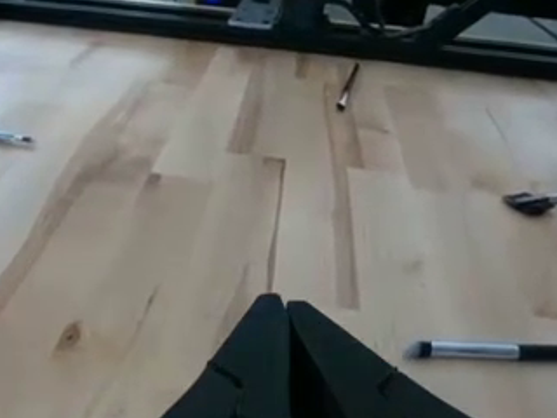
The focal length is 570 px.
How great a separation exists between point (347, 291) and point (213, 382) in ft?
0.723

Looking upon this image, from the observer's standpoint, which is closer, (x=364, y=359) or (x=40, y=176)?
(x=364, y=359)

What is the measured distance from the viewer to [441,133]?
0.484 meters

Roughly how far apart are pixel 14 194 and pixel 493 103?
1.453 feet

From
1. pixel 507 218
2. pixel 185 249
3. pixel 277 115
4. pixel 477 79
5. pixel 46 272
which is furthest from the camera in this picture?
pixel 477 79

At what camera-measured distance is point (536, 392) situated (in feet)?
0.797

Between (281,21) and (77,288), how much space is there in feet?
1.544

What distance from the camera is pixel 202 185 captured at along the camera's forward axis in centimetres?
36.2

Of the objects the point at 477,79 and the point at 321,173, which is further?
the point at 477,79

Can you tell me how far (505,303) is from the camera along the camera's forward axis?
0.293 m

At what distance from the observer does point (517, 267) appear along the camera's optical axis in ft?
1.060

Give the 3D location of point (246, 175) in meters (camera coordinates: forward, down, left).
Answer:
(0.381, -0.023, 0.022)

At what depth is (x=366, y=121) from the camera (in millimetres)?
489

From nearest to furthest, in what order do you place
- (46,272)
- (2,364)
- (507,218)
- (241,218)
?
1. (2,364)
2. (46,272)
3. (241,218)
4. (507,218)

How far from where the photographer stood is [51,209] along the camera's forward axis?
0.318 metres

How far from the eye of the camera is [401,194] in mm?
381

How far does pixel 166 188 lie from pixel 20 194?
87 millimetres

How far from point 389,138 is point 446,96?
14.1 centimetres

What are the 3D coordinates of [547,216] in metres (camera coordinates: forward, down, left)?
(0.378, 0.005, -0.174)

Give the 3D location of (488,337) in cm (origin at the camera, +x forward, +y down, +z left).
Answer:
(27.0, 6.0, -9.8)

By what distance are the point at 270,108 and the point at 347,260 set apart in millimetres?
218

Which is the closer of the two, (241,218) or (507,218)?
(241,218)

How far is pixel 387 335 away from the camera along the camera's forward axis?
262 mm
